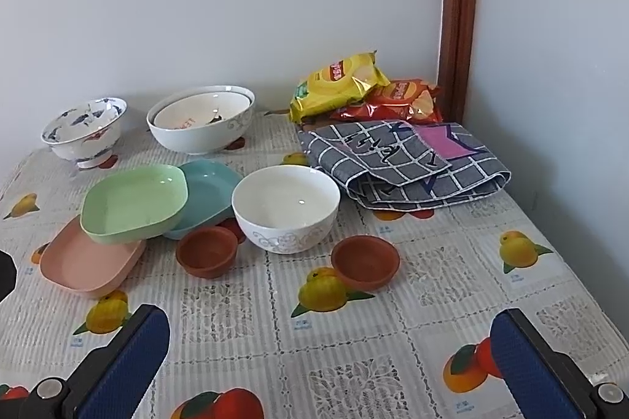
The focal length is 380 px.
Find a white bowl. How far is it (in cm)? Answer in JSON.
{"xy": [284, 205], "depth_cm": 47.3}
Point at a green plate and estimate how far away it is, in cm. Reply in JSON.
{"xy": [137, 202], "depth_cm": 45.8}
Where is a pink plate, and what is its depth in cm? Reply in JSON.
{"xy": [85, 266], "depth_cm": 40.2}
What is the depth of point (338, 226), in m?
0.474
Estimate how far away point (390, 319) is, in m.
0.363
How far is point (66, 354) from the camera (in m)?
0.305
